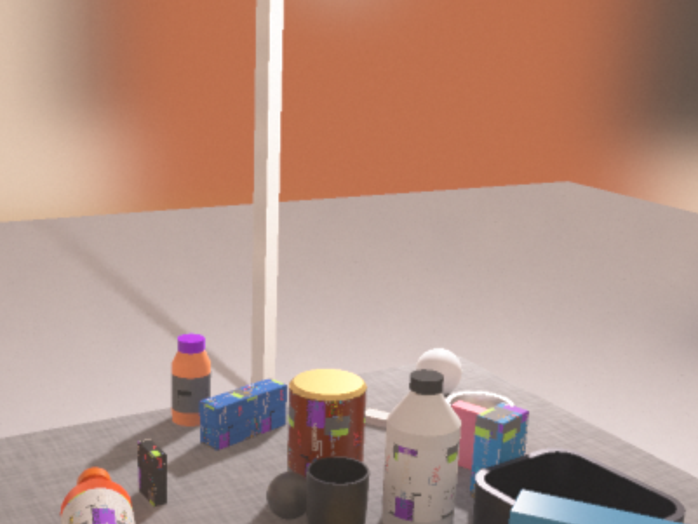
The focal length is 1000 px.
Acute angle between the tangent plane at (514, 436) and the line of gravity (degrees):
0
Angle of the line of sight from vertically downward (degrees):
76
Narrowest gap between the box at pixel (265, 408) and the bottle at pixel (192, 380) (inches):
1.4
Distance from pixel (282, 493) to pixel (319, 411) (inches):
3.2
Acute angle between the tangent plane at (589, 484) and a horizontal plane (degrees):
90
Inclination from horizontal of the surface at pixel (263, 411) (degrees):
90
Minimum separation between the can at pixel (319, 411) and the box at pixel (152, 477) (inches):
4.6
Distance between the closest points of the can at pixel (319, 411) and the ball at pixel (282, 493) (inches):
0.5
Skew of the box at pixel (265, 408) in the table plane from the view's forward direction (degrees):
42
